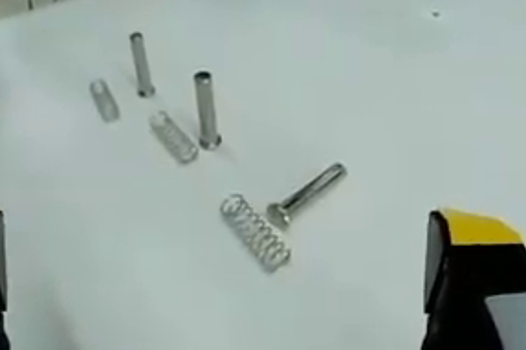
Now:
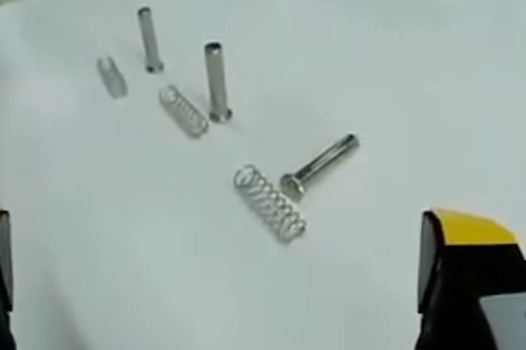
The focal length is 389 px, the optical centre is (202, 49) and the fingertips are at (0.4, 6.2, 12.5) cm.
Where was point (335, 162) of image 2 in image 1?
[322, 192]
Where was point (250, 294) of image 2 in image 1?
[235, 319]
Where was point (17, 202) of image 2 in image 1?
[11, 209]
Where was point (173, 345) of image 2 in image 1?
out of view
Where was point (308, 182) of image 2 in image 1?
[295, 211]
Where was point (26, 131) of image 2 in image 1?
[19, 151]
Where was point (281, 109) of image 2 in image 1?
[270, 136]
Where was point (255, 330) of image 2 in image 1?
out of view
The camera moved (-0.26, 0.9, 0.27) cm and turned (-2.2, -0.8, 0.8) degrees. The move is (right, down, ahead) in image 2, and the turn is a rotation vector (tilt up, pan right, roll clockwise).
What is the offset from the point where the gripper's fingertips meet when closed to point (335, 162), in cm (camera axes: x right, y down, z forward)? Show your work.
In image 1: (322, 192)
Lens distortion: too large to triangulate
Depth by eye ≈ 22.0 cm
Right of the camera ≈ 8.1 cm
Down from the camera ≈ 6.9 cm
Offset = (right, down, depth) − fingertips = (8.1, 6.9, 22.0) − (0.4, 6.2, 12.5) = (7.7, 0.7, 9.5) cm
Would closing now pinch that exact spot? no
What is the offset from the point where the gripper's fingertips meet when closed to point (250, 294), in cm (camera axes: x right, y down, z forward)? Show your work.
In image 1: (235, 319)
Lens distortion: too large to triangulate
Depth by eye ≈ 15.2 cm
Right of the camera ≈ 2.2 cm
Down from the camera ≈ 11.3 cm
Offset = (right, down, depth) − fingertips = (2.2, 11.3, 15.2) − (0.4, 6.2, 12.5) = (1.8, 5.1, 2.7) cm
Would closing now pinch that exact spot? no
